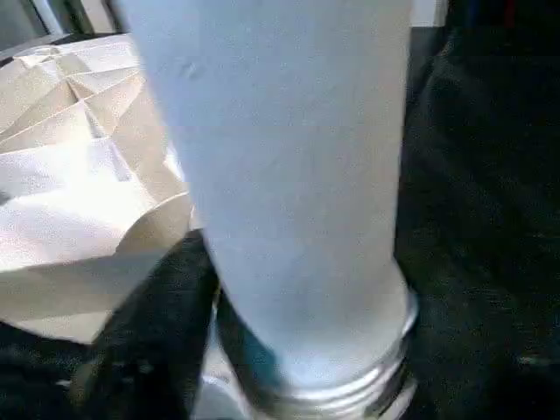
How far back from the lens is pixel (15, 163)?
About 11.7in

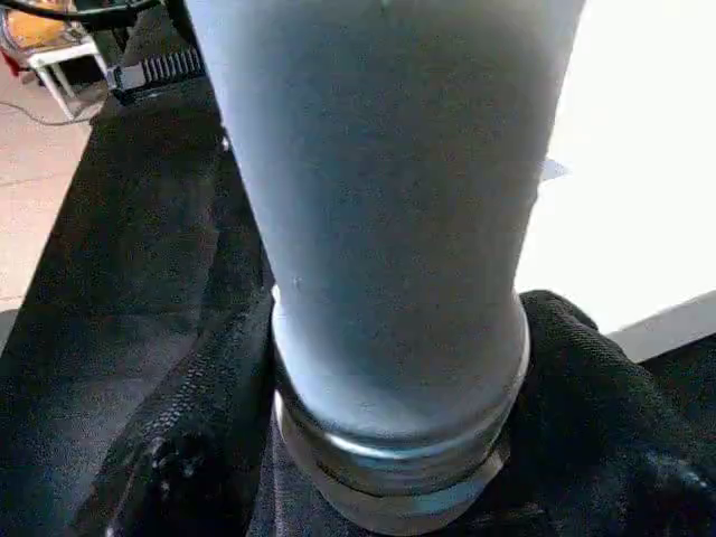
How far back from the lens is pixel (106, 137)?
About 10.5in

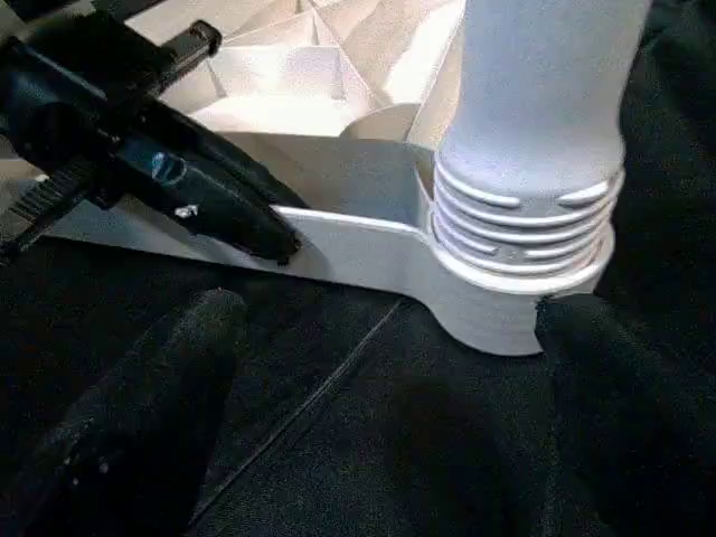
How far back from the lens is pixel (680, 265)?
About 7.6in

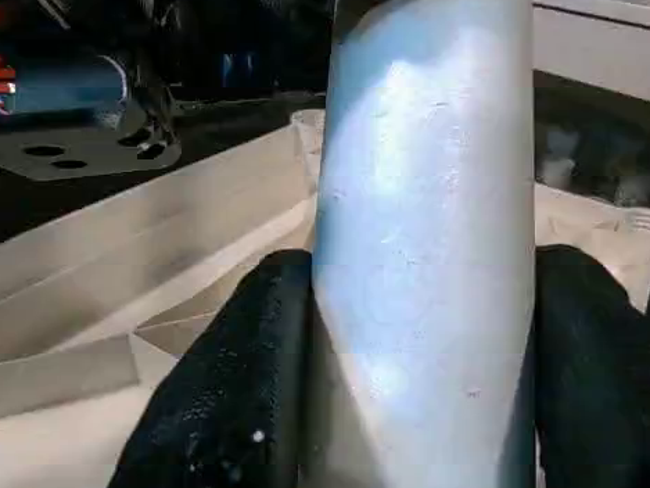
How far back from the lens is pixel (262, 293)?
About 3.4in

